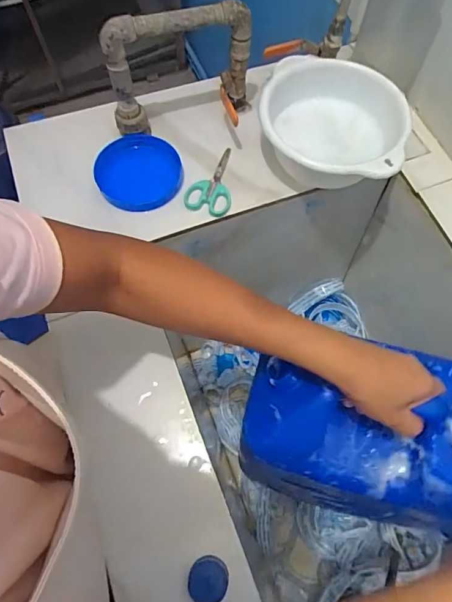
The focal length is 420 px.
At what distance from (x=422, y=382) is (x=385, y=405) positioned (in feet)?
0.127

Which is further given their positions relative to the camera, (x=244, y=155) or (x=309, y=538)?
(x=309, y=538)

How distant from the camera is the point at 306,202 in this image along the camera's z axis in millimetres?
613

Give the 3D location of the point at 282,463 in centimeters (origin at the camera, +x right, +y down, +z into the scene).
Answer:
(5.7, 16.4, 42.4)

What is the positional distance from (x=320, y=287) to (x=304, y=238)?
0.584 feet

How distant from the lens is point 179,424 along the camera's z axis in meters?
0.479

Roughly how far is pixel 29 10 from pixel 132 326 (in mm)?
1506

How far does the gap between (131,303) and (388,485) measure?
12.11 inches

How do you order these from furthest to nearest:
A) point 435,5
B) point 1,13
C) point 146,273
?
point 1,13, point 435,5, point 146,273

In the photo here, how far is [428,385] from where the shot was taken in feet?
1.185

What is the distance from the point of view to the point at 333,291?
0.864 meters

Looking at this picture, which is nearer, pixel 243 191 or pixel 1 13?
pixel 243 191

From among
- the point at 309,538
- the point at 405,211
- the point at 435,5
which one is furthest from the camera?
the point at 309,538

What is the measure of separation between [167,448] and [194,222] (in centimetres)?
29.1

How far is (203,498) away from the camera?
44.4 centimetres

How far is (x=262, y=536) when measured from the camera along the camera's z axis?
0.734m

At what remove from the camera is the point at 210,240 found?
618 mm

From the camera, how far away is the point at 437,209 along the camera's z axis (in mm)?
593

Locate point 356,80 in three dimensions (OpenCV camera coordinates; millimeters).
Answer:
(190, -320, 591)

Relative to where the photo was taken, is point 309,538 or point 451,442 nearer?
point 451,442

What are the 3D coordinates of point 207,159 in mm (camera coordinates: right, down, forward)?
(-28, -209, 617)

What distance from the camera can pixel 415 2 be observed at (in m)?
0.513
